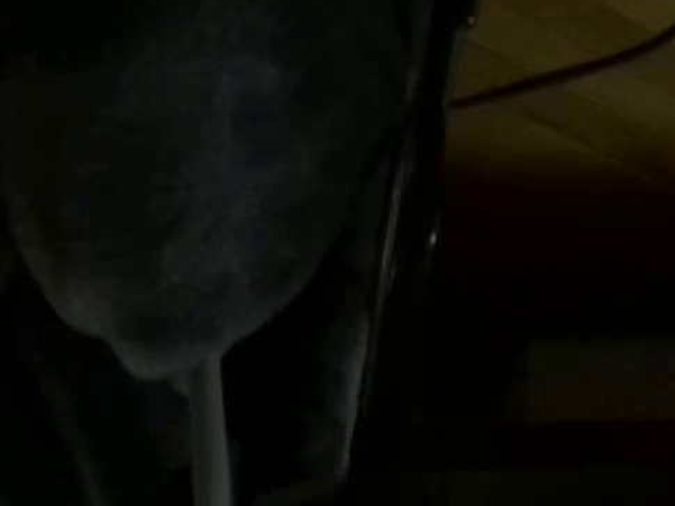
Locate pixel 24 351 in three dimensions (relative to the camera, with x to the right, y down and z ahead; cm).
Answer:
(-6.5, 2.1, 22.7)

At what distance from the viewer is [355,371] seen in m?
0.329

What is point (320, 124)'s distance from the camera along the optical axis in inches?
7.48

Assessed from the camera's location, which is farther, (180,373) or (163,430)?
(163,430)

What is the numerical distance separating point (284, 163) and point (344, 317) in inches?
5.73

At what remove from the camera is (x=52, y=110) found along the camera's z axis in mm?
172

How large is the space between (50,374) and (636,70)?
92.4cm

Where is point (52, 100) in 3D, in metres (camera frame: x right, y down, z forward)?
(-0.044, -0.024, 0.171)

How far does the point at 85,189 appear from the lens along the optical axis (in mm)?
175

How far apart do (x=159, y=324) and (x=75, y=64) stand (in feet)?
0.154

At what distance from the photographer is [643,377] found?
1.009 metres

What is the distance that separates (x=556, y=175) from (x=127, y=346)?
100.5cm

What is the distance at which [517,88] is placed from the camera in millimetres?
1056

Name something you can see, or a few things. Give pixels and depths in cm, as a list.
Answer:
- garment (157, 143): 17.3 cm

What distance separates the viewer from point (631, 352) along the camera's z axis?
1055mm

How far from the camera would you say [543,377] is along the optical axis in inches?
39.82

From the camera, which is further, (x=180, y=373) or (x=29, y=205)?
(x=180, y=373)

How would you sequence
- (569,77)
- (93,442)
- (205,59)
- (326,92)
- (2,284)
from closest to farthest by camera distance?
(205,59), (326,92), (2,284), (93,442), (569,77)
